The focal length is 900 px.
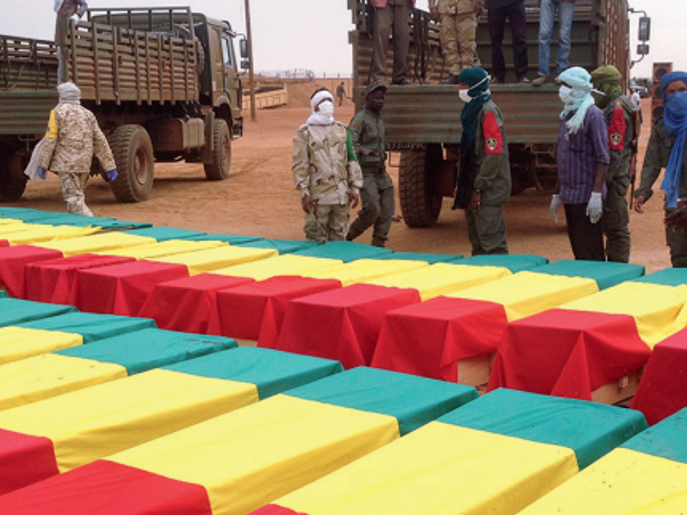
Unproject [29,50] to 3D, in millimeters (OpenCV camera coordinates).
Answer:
(-5641, -3728, 16520)

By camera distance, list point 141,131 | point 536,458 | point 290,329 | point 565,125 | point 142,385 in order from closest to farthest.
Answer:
1. point 536,458
2. point 142,385
3. point 290,329
4. point 565,125
5. point 141,131

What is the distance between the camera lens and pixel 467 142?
25.0ft

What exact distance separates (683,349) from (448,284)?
1947mm

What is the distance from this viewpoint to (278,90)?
47.4m

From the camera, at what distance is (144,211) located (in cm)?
1419

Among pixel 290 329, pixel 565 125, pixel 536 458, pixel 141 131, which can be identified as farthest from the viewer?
pixel 141 131

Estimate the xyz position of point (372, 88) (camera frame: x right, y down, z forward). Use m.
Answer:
(0.27, -1.60, 8.60)

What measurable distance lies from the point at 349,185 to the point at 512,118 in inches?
74.8

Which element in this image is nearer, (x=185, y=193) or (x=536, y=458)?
(x=536, y=458)

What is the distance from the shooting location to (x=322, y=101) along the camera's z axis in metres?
8.13

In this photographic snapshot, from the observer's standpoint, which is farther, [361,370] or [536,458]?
[361,370]

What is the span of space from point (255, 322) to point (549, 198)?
31.8ft

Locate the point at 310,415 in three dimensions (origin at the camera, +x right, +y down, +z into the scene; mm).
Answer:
(-126, 596, 3423)

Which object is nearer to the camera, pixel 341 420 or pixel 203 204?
pixel 341 420

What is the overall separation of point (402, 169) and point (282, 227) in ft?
7.33

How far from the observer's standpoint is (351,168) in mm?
8313

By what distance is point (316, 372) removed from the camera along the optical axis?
419 cm

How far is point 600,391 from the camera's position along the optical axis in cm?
435

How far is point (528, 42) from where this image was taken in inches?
442

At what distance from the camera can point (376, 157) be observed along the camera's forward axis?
28.8 ft

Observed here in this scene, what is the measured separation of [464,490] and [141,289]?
390cm

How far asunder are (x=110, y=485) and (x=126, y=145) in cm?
1155
